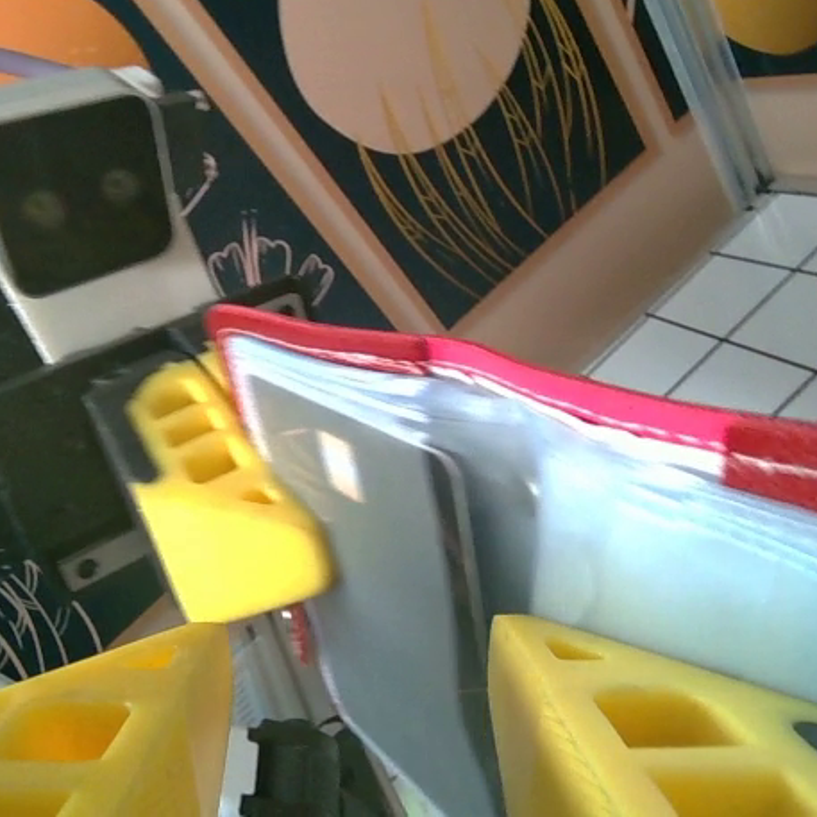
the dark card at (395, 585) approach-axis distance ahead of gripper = 0.7 inches.
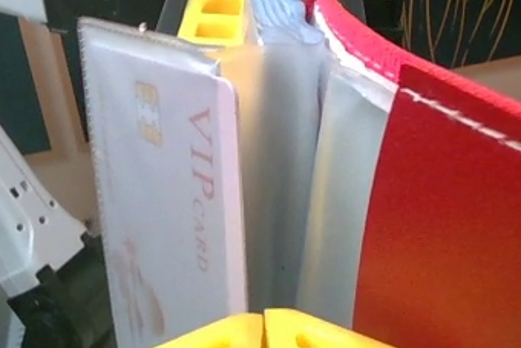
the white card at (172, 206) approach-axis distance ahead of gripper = 0.8 inches.
